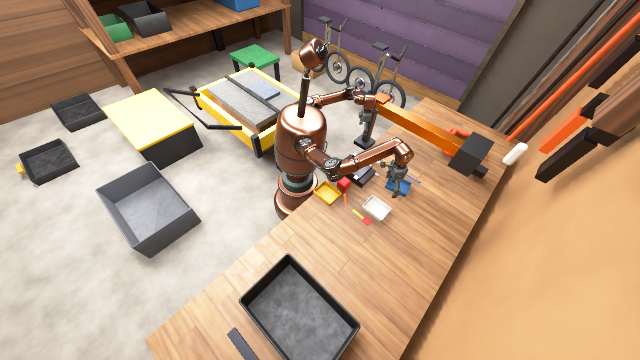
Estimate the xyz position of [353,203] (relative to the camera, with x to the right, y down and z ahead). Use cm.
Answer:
(24.7, 17.3, 172.3)

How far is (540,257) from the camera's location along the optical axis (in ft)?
2.86

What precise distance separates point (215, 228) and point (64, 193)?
1.76 metres

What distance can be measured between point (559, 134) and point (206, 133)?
136.98 inches

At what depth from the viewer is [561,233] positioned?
856 mm

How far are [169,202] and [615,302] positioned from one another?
3.04 metres

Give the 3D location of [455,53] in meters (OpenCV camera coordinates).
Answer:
(1.835, -1.713, 3.164)

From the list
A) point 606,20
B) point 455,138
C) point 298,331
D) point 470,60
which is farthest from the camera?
point 470,60

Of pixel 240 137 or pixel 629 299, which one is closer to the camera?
pixel 629 299

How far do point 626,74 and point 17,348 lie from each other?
4.41 meters

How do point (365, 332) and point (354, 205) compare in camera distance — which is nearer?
point (365, 332)

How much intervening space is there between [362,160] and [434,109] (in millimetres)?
1769

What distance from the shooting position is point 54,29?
9.833ft

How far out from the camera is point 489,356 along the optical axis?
2.471ft

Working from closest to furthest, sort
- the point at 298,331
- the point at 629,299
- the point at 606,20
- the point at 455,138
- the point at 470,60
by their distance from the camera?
1. the point at 629,299
2. the point at 298,331
3. the point at 455,138
4. the point at 606,20
5. the point at 470,60

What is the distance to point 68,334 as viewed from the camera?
5.919ft

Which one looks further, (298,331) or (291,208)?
(291,208)

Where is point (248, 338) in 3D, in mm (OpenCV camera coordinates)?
(-368, 816, 1202)

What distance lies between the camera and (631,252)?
0.56 m

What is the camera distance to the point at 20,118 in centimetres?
321.4

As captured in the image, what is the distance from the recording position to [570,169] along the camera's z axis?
1.14m

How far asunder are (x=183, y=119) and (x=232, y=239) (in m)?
1.55

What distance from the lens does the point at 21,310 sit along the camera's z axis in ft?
6.18
